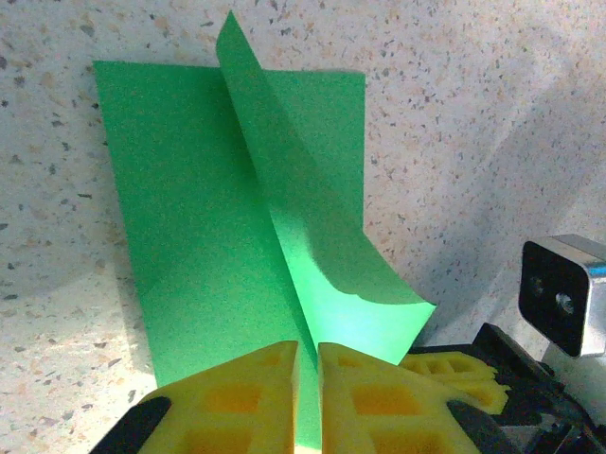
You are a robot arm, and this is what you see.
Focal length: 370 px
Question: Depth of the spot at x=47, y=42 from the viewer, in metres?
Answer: About 0.084m.

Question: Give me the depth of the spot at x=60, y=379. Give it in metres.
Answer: About 0.103m.

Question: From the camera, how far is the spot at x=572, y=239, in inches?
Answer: About 6.4in.

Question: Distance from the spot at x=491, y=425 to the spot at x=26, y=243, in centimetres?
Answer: About 10.8cm.

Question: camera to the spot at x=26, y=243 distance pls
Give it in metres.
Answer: About 0.091m.

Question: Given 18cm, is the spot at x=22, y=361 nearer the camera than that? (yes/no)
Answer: Yes.

